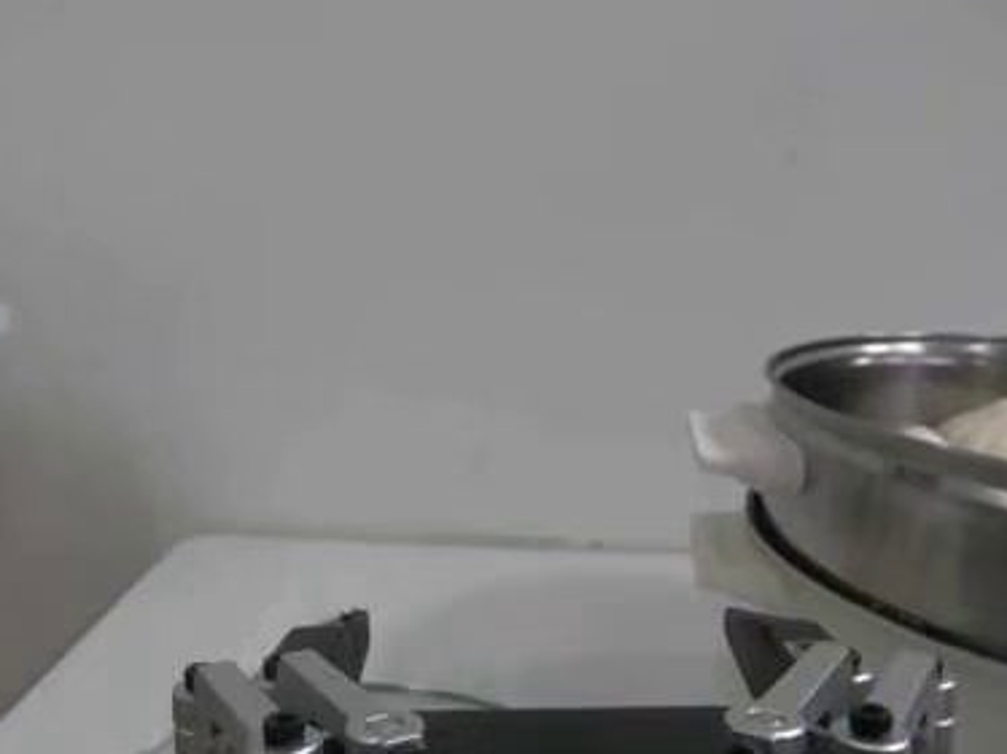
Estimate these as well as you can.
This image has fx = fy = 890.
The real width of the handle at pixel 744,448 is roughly 44mm.
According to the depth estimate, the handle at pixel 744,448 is 392mm from the camera.
